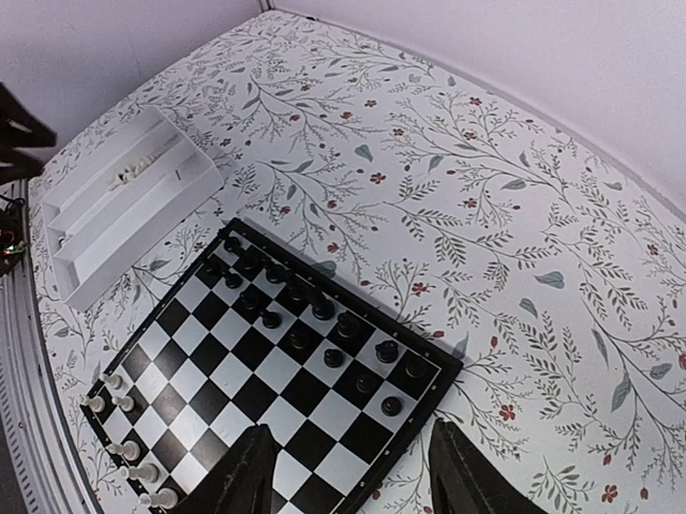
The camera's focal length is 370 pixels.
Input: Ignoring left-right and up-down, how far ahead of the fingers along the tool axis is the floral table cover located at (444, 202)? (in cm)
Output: 30.0 centimetres
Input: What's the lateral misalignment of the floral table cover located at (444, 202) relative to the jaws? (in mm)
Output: right 105 millimetres
